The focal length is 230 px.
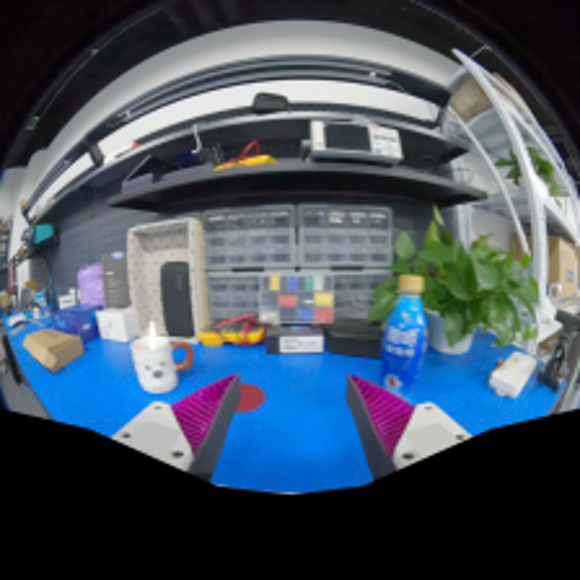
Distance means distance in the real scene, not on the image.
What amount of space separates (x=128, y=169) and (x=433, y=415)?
1.14m

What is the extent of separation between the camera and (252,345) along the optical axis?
0.59 meters

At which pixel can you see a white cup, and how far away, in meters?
(156, 361), 0.328 meters

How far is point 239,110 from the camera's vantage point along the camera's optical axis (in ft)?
2.08

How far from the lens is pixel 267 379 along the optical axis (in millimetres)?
425

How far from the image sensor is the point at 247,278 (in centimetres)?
66.4

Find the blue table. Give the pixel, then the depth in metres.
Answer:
(291, 389), 0.386 metres

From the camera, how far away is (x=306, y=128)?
23.13 inches

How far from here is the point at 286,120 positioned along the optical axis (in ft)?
1.77

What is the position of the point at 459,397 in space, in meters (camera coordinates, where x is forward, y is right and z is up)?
(0.278, 0.299, -0.193)

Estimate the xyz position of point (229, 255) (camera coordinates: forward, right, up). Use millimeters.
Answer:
(653, -186, 100)

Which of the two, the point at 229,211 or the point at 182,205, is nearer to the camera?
the point at 229,211

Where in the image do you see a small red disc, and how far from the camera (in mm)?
(249, 397), 357 mm

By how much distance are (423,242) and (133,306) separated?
41.70 inches

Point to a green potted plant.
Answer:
[477, 286]

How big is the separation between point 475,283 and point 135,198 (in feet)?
2.88

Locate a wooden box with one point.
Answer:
[146,275]

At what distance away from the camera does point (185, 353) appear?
52.7 cm

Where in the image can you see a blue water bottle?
(405,332)

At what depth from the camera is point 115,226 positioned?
2.662 ft

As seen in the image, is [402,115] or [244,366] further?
[402,115]

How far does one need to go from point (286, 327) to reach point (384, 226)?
0.41 meters

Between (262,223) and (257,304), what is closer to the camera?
(262,223)
